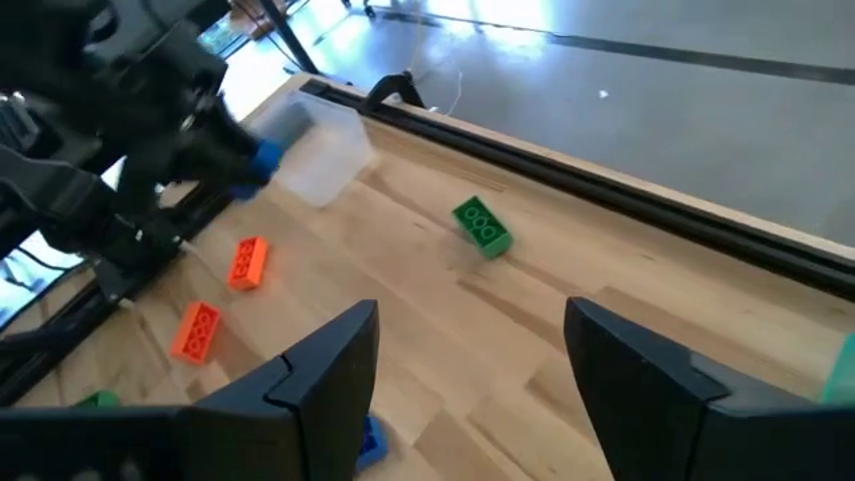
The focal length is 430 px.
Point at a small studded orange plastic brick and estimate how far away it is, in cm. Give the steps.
Location: (201, 321)
Edge pixels: (185, 360), (206, 304)
Apparent size = √((206 − 185)² + (360 − 304)²) = 60 px
Physical size ≈ 6.6 cm
Depth = focal length × physical size / apparent size = 430 × 6.6 / 60 = 47.3 cm
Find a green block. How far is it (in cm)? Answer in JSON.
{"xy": [478, 222], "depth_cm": 43.9}
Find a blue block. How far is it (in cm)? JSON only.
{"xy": [372, 452], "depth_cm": 34.2}
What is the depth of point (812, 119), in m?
1.367
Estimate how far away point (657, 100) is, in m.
1.647
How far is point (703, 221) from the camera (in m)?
0.364
